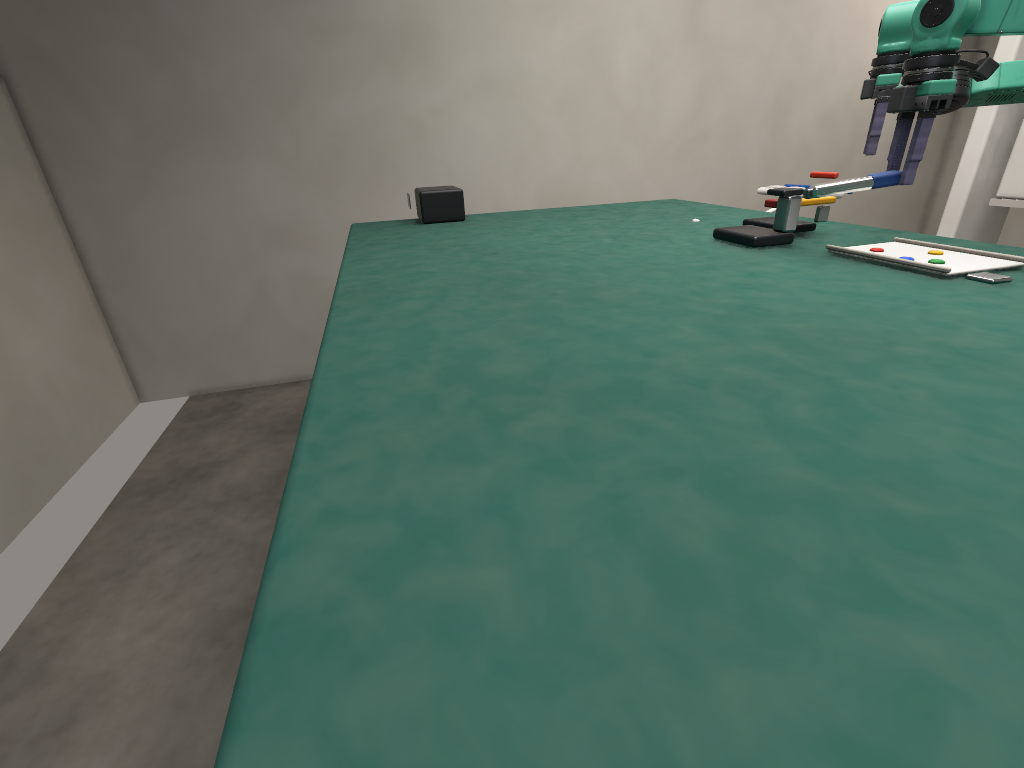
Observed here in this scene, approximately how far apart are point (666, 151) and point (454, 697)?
256.3 centimetres

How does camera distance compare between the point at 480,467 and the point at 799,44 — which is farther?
the point at 799,44

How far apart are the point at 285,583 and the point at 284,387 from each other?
86.55 inches

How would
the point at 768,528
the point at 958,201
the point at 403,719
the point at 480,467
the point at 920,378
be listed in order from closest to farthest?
1. the point at 403,719
2. the point at 768,528
3. the point at 480,467
4. the point at 920,378
5. the point at 958,201

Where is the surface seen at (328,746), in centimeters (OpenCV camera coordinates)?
(-7.1, 14.1, 19.0)

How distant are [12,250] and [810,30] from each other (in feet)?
10.798

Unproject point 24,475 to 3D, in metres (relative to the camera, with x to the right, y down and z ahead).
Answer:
(-1.470, 0.276, 1.472)

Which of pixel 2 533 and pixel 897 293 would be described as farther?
pixel 2 533

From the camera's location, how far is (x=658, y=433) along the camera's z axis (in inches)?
15.07

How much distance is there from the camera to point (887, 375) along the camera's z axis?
45.6cm

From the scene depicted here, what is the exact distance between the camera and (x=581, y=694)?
203mm

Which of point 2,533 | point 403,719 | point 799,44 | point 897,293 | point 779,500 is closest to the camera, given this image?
point 403,719

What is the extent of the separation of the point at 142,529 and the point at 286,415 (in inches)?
26.60

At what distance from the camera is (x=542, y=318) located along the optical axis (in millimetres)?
653

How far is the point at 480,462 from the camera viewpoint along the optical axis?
0.358 meters

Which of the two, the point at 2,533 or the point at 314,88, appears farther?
the point at 314,88

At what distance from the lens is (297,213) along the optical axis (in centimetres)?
202.6

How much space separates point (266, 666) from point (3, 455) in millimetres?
1803

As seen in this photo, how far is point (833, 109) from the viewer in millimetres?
2449

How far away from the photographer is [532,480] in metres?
0.336

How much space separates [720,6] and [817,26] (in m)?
0.529

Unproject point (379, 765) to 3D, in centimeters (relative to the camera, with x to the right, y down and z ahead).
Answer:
(-5.0, 14.3, 18.3)

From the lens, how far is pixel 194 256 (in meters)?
1.994
